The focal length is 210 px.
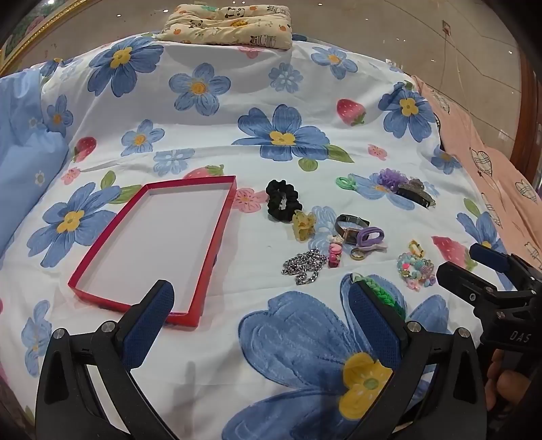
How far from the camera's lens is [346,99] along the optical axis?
59.1 centimetres

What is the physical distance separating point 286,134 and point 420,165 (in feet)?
1.554

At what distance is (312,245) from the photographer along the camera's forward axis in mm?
291

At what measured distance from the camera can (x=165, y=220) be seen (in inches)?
13.46

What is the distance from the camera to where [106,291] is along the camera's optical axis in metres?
0.221

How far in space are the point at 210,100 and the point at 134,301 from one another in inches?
21.81

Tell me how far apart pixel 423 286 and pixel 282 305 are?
7.94 inches

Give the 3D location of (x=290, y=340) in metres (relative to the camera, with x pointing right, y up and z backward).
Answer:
(0.028, -0.110, -0.173)

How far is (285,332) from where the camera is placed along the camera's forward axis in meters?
0.177

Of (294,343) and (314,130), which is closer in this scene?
(294,343)

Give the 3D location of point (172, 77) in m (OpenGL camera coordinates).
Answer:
(-0.260, 0.426, -0.460)

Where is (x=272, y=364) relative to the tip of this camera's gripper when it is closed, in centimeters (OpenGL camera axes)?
(1.0, -9.3, -2.7)

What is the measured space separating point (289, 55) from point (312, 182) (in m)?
0.470

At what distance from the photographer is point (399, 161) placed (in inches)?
22.05

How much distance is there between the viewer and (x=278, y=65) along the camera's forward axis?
52.8cm

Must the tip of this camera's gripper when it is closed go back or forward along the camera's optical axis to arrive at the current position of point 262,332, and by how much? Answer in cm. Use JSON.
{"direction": "forward", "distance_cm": 4.3}

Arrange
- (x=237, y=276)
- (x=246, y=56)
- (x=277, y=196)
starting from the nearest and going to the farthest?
(x=237, y=276) < (x=277, y=196) < (x=246, y=56)

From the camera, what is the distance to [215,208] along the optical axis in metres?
0.359

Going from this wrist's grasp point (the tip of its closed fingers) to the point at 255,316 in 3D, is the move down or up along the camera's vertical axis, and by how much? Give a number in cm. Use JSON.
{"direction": "down", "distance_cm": 5.4}

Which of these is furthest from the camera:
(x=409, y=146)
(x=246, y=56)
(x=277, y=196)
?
(x=409, y=146)

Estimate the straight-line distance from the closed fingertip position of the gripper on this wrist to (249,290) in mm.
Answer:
106

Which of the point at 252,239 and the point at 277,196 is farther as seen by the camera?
the point at 277,196

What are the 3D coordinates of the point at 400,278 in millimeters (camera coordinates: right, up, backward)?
(187, -74, -230)

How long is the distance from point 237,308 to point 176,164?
1.352ft

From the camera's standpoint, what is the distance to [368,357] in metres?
0.144

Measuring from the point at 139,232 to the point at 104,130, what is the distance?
0.468 meters
